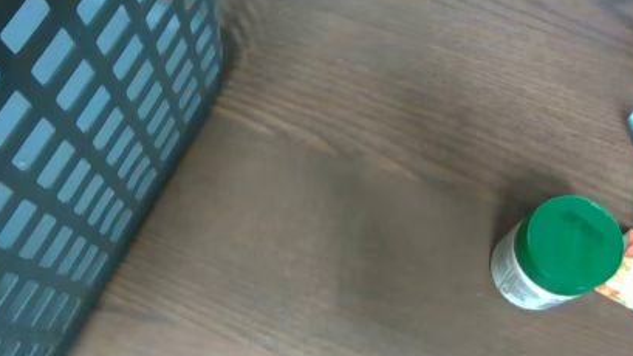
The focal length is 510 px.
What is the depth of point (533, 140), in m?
0.448
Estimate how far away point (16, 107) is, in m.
0.215
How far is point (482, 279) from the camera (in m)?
0.410
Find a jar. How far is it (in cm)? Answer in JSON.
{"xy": [556, 256], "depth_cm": 33.1}
